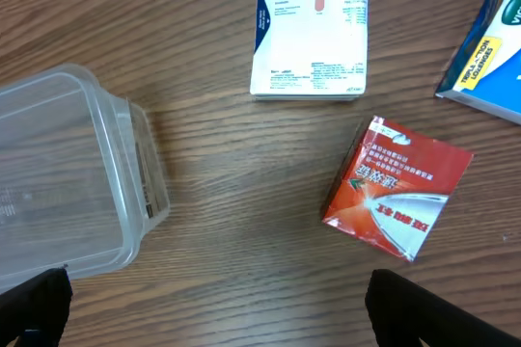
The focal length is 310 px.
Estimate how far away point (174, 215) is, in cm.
29.2
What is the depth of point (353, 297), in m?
0.263
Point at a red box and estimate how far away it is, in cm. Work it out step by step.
Pixel: (404, 168)
Endpoints: (367, 241), (420, 135)
Apparent size = √((420 - 367)² + (241 - 135)²) = 119 px
Physical size ≈ 8.3 cm
Depth = focal length · physical size / apparent size = 310 · 8.3 / 119 = 21.6 cm
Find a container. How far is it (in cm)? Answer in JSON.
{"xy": [40, 193], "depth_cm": 32.0}
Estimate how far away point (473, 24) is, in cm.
23.0
